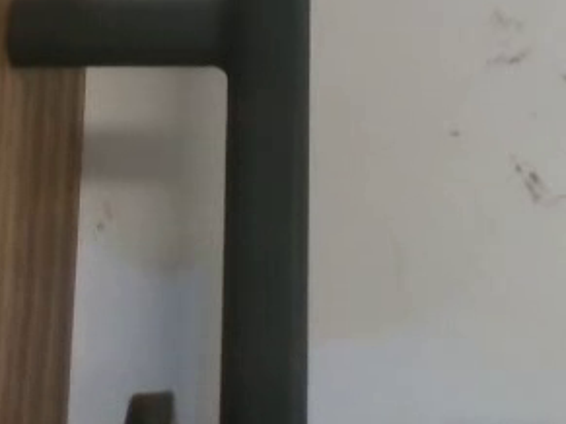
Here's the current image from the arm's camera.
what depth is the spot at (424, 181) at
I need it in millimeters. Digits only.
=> 270
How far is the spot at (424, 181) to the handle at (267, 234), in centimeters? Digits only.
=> 8.1
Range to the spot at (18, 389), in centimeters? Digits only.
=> 22.3
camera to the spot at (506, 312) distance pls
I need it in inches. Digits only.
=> 10.3
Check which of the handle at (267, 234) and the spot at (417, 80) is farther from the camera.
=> spot at (417, 80)
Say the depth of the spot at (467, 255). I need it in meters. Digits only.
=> 0.265
